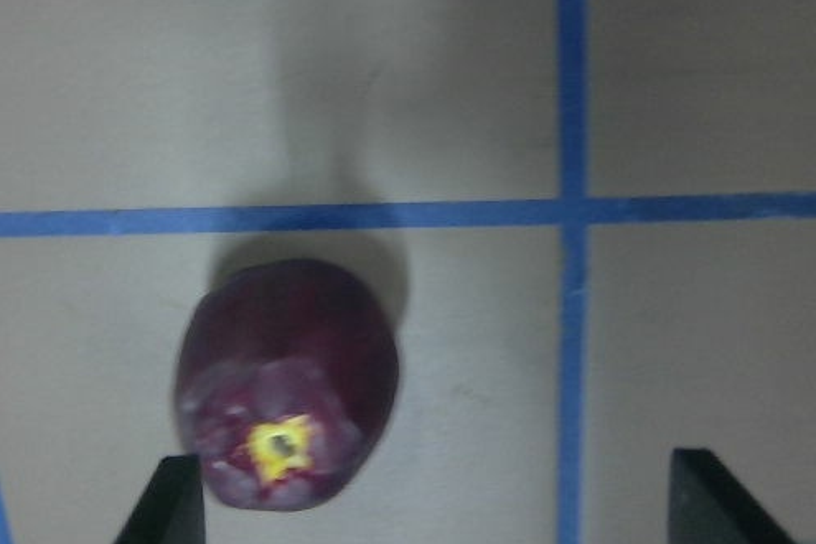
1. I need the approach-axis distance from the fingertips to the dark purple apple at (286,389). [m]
0.064 m
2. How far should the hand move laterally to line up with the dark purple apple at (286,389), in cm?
left: 3.8 cm
